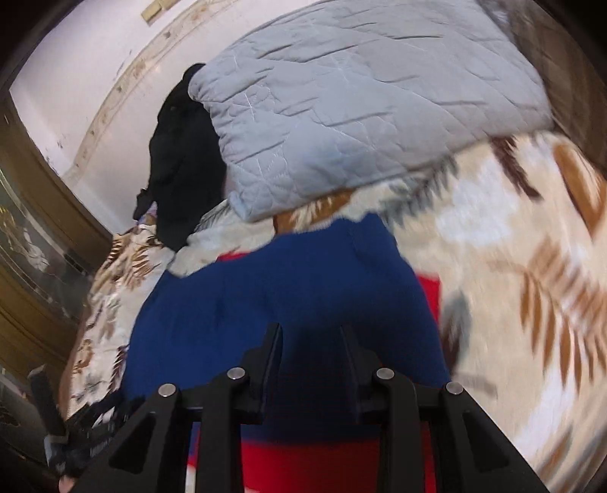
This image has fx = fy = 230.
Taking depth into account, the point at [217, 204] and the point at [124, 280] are 35.0 cm apart.
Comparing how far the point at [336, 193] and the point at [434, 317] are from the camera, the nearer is the point at [434, 317].
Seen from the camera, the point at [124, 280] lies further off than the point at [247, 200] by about 18.8 cm.
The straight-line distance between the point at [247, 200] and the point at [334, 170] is 12.6 cm.
